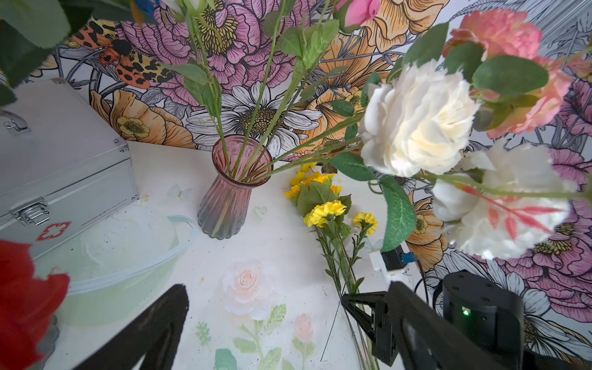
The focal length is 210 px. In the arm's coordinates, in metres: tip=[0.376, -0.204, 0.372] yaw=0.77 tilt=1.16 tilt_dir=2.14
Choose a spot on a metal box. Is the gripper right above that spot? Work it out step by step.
Metal box: pixel (66, 174)
Going straight down, the gripper lands at: (203, 333)
Offset right in the picture ≈ -0.224 m
Offset up in the picture ≈ 0.154 m
Picture right, in the arm's axes = (cos(yaw), sin(yaw)) = (cos(0.77), sin(0.77)) = (0.718, 0.696)
Picture up, in the arm's axes = (-sin(yaw), cos(yaw)) = (-0.696, 0.718)
Move = offset right × picture right + offset up × picture up = -0.224 × (0.718, 0.696) + 0.154 × (-0.696, 0.718) = (-0.268, -0.045) m
Target = tip + move = (0.376, -0.204) + (-0.268, -0.045) = (0.108, -0.249) m
Length of the move = √((-0.268)² + (-0.045)²) = 0.272 m
Lined up (within 0.02 m)? 0.272 ≥ 0.02, so no
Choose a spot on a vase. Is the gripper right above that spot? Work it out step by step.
Vase: pixel (225, 202)
Going straight down, the gripper lands at: (203, 333)
Offset right in the picture ≈ -0.018 m (as if seen from straight overhead; perspective puts the point's pixel right of the landing spot)
Offset up in the picture ≈ 0.172 m
Picture right, in the arm's axes = (cos(yaw), sin(yaw)) = (cos(0.77), sin(0.77)) = (0.718, 0.696)
Picture up, in the arm's axes = (-sin(yaw), cos(yaw)) = (-0.696, 0.718)
Move = offset right × picture right + offset up × picture up = -0.018 × (0.718, 0.696) + 0.172 × (-0.696, 0.718) = (-0.133, 0.111) m
Target = tip + move = (0.376, -0.204) + (-0.133, 0.111) = (0.243, -0.093) m
Length of the move = √((-0.133)² + 0.111²) = 0.173 m
Lined up (within 0.02 m)? 0.173 ≥ 0.02, so no
